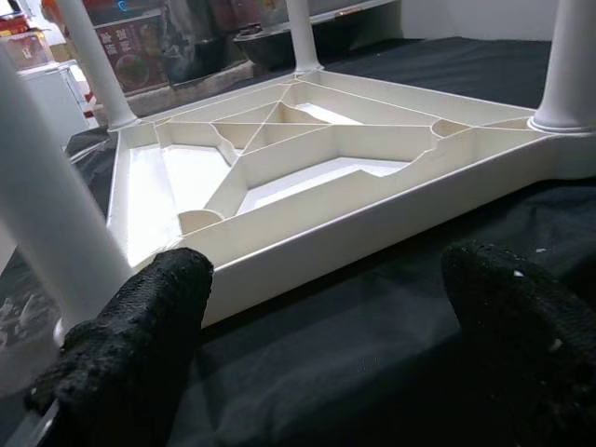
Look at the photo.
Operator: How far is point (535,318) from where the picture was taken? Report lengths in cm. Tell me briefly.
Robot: In this image, the depth of point (535,318) is roughly 6.7 cm.
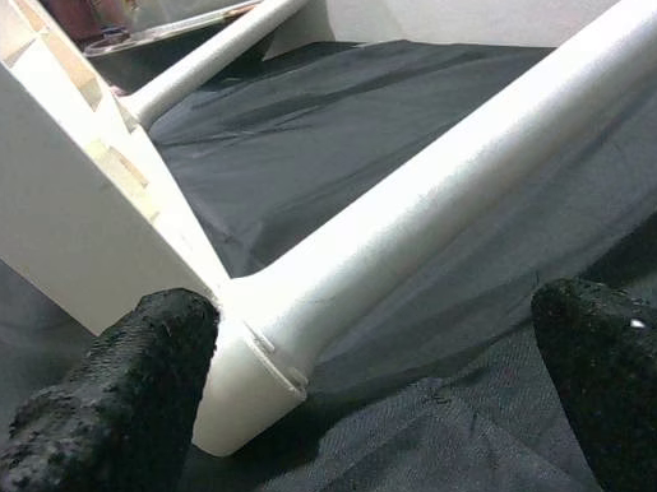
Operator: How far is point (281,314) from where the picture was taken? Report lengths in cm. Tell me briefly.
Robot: In this image, the depth of point (281,314) is roughly 15.7 cm.
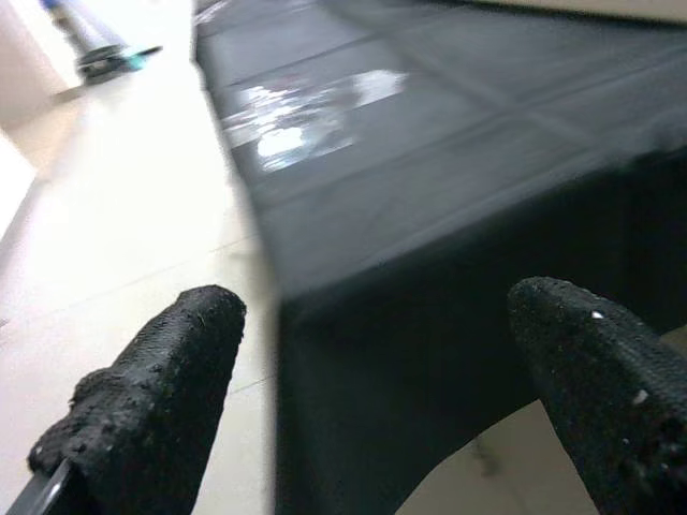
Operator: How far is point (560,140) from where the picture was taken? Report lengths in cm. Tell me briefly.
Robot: In this image, the depth of point (560,140) is roughly 21.8 cm.
